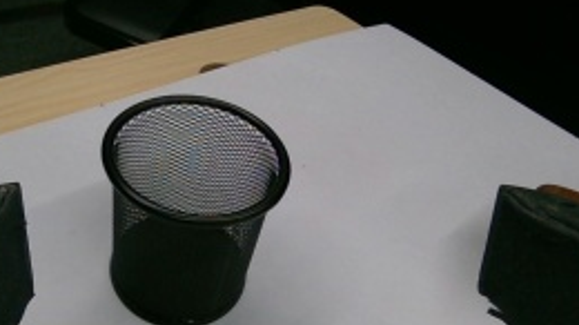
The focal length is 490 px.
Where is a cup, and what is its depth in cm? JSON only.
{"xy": [197, 163], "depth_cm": 28.9}
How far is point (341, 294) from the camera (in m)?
0.31
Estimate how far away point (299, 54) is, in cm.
50.7
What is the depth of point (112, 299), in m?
0.28
